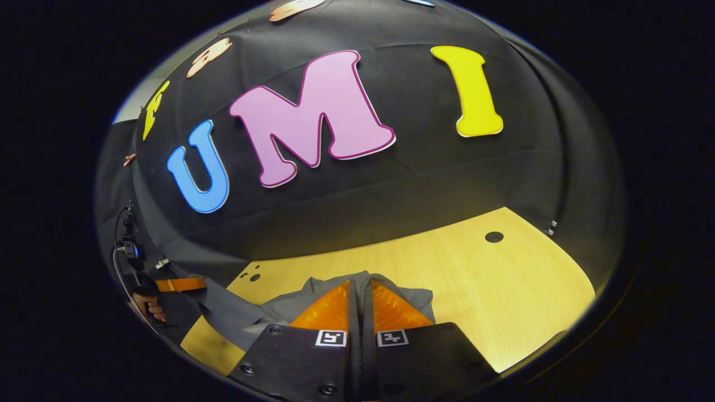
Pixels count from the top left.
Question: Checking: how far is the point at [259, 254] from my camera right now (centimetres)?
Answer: The point at [259, 254] sits about 61.5 centimetres away.

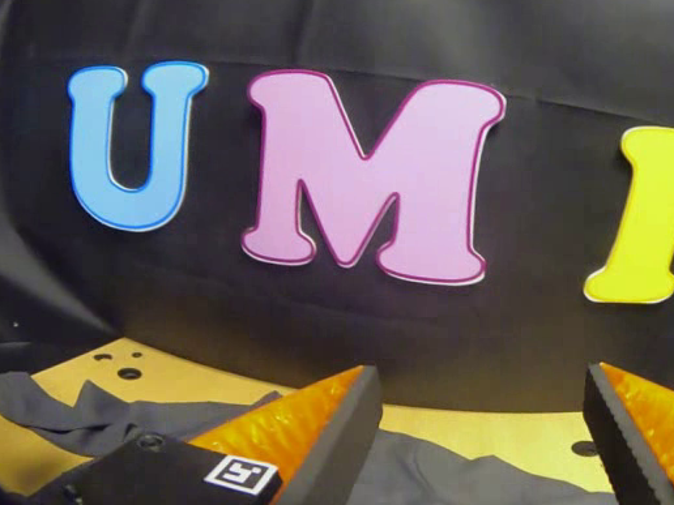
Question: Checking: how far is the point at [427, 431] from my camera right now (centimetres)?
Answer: The point at [427, 431] sits about 63.2 centimetres away.

